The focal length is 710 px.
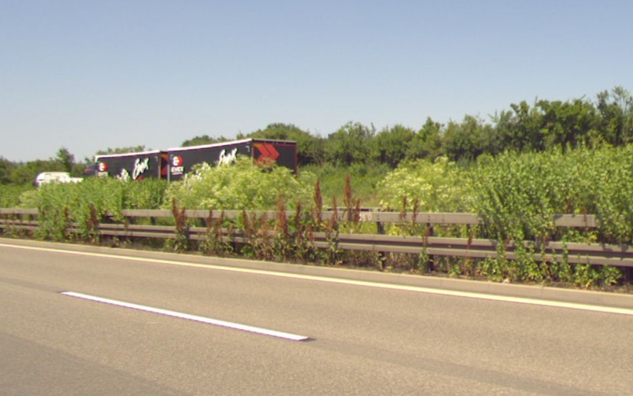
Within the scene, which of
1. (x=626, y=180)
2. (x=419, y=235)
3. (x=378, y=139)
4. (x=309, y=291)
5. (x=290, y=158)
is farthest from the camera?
(x=378, y=139)

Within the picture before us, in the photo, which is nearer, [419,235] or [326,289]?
[326,289]

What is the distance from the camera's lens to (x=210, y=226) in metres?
17.5

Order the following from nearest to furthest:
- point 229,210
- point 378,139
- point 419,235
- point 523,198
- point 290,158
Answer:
point 523,198 < point 419,235 < point 229,210 < point 290,158 < point 378,139

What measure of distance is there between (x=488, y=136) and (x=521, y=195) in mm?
34640

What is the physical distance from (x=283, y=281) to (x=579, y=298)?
5.82 meters

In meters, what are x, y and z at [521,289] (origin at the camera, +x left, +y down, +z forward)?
(-3.10, 1.35, 10.41)

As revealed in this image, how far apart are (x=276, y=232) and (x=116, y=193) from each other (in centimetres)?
840

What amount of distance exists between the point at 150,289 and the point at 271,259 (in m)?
3.69

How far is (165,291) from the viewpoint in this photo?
12.4 m

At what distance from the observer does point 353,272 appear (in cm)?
1333

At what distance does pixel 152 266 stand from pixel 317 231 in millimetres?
4509

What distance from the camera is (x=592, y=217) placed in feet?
33.3

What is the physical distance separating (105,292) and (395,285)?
4.80 m

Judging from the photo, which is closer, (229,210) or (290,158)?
(229,210)

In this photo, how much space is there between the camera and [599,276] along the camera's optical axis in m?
9.99

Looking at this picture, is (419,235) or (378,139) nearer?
(419,235)

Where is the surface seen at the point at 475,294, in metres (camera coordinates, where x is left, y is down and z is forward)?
(-2.48, 1.47, 10.81)

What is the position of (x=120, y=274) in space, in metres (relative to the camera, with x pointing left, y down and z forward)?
(3.97, 1.54, 15.72)

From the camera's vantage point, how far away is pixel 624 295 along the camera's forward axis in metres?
9.27

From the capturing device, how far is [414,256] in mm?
13024

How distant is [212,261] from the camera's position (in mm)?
17032

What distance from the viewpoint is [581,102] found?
3727 cm
